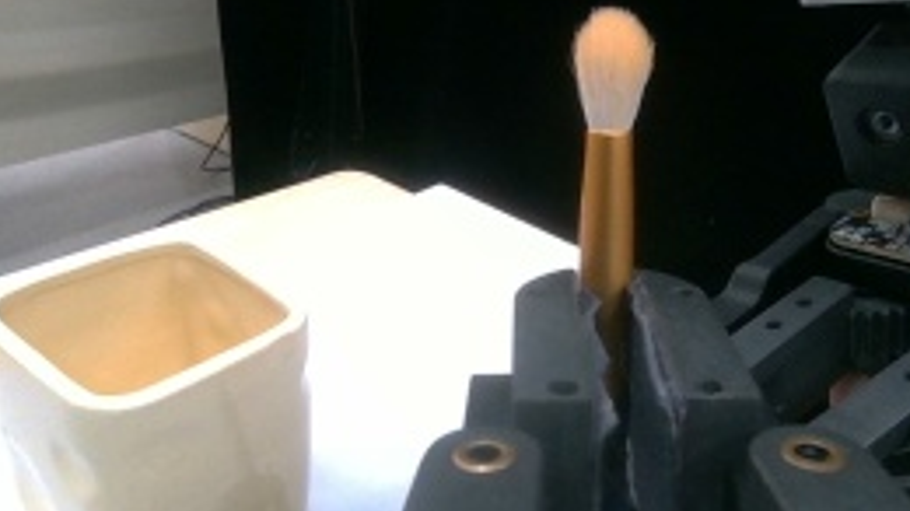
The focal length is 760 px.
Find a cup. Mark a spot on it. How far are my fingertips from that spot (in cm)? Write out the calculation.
Where the fingertips would meet: at (597, 338), depth ≈ 11.4 cm
Cup: at (148, 407), depth ≈ 21.4 cm
Forward = object depth - fingertip depth = 21.4 - 11.4 = 10.0 cm
Right of the fingertips ≈ -11.8 cm
Down from the fingertips ≈ 2.6 cm
Total distance = √(forward² + right² + down²) = √(10.0² + (-11.8)² + 2.6²) = 15.7 cm
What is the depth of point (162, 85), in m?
1.590
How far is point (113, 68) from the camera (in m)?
1.485
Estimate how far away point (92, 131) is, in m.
1.499
